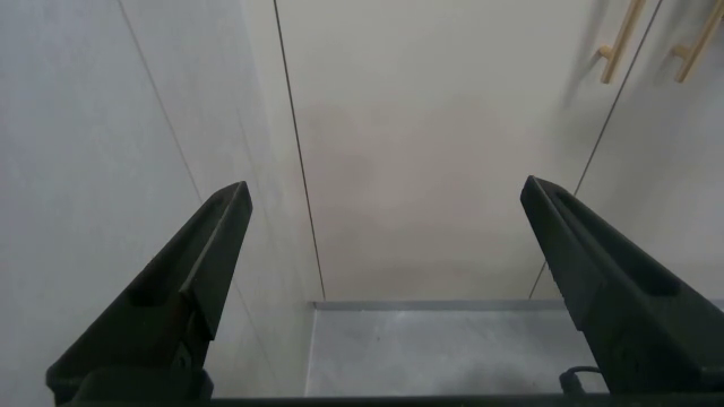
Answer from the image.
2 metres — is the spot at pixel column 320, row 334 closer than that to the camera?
Yes
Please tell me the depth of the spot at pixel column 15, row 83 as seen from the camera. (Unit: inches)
5.0
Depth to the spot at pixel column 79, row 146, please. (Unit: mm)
156
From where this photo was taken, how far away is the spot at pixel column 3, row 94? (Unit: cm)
12.4
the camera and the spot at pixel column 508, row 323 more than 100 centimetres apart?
No
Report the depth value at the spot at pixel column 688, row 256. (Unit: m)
0.624
